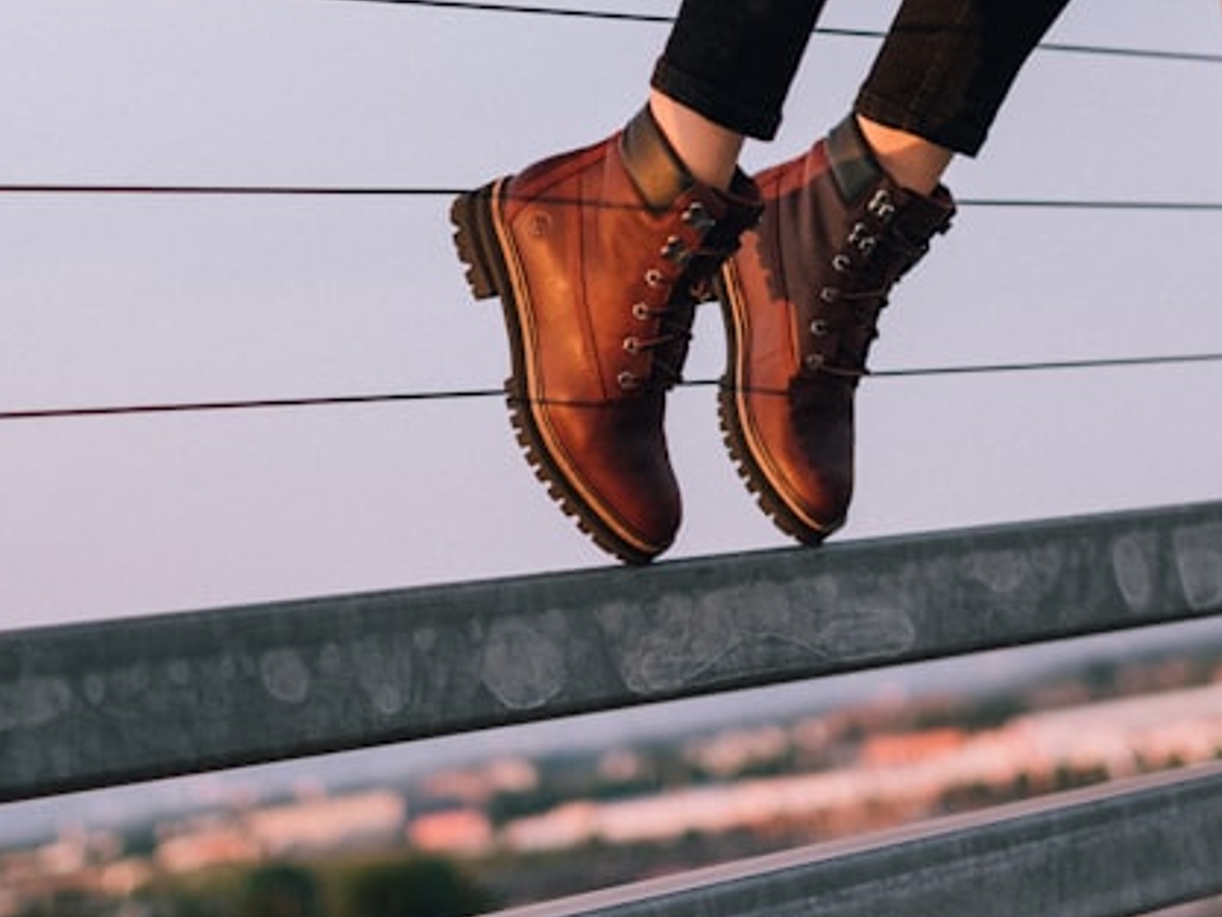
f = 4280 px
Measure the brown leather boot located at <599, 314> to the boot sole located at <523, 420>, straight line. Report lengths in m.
0.08 m
